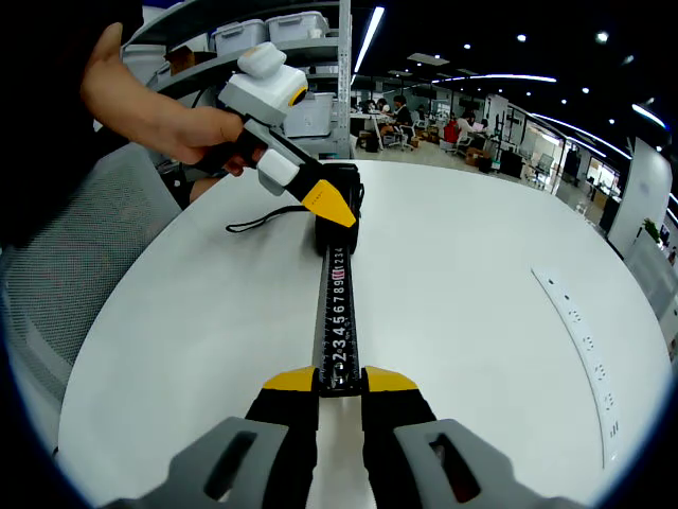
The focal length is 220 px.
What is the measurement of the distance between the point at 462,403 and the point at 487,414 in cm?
2.4

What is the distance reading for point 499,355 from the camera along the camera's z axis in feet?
0.471

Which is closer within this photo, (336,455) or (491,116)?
(336,455)

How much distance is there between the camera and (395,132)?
3.802 m

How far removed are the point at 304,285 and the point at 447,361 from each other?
0.462 feet

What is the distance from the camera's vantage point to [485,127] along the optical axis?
12.254ft

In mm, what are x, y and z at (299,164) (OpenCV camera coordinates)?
(-38, -85, 179)

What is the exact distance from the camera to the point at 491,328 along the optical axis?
16.6 centimetres

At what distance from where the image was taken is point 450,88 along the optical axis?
13.797 ft

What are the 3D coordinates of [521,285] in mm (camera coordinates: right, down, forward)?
(213, 27, 205)

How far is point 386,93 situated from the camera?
4.700 metres

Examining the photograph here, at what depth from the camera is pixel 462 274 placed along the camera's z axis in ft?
0.724

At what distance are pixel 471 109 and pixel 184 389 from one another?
6882 millimetres

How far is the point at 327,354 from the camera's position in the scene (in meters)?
0.124

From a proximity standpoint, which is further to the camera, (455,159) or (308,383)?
(455,159)

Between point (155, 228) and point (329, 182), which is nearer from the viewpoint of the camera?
point (329, 182)

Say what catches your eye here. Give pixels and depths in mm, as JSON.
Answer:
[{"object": "blade", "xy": [338, 308], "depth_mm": 154}]

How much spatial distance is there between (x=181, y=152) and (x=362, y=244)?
8.91 inches
